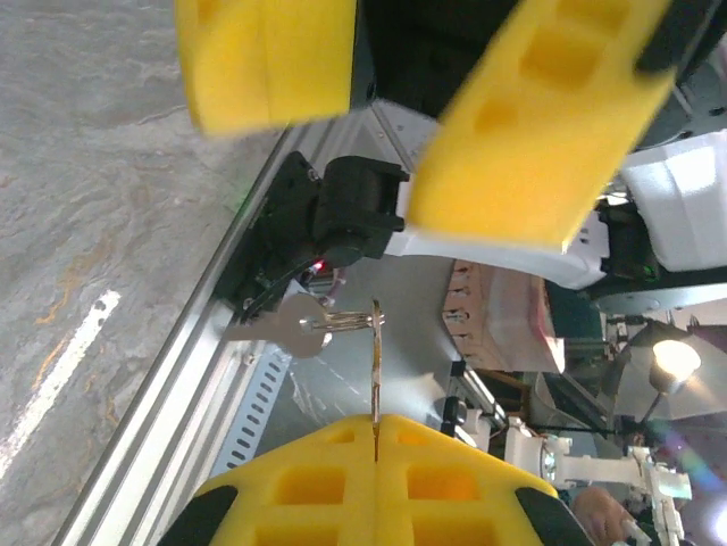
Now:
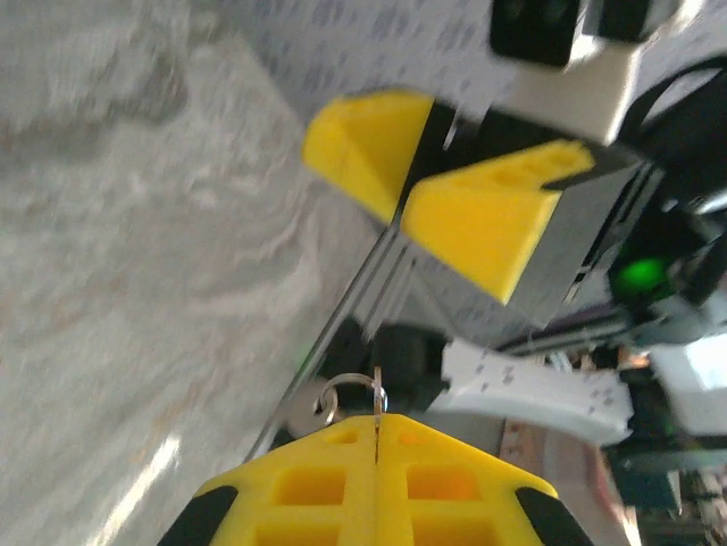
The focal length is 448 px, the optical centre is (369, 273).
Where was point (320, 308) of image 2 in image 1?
[259, 142]
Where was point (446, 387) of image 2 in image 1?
[402, 228]
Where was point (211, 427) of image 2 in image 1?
[136, 280]
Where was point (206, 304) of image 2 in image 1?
[108, 132]
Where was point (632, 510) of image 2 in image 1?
[562, 339]
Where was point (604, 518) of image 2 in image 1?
[538, 347]
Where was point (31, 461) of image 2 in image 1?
out of view
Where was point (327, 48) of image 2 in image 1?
out of view
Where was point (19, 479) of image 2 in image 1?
out of view
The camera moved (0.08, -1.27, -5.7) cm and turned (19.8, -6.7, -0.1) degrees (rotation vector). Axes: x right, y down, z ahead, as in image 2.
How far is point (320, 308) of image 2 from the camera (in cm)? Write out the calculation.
In image 1: (259, 142)
Lens distortion: small
With the camera's turn undone = (259, 142) rotated by (-19.8, 6.7, 0.1) degrees = (317, 301)
Shift in y = 301 − 308 = -7 px, too small to triangulate
Depth ≈ 54.9 cm
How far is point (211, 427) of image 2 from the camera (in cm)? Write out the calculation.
In image 1: (136, 280)
Lens distortion: small
With the camera's turn undone = (136, 280) rotated by (-19.8, 6.7, 0.1) degrees = (186, 437)
Shift in x = 186 − 211 = -25 px
Pixels from centre = 186 − 369 = -183 px
Depth = (focal length × move right − pixels from centre × move ahead) ÷ shift = (448 × 0.08 − (-183) × (-5.7)) ÷ (-25) = (35.84 − 1043.1) ÷ (-25) = -1007.26 ÷ (-25) = 40.3 cm
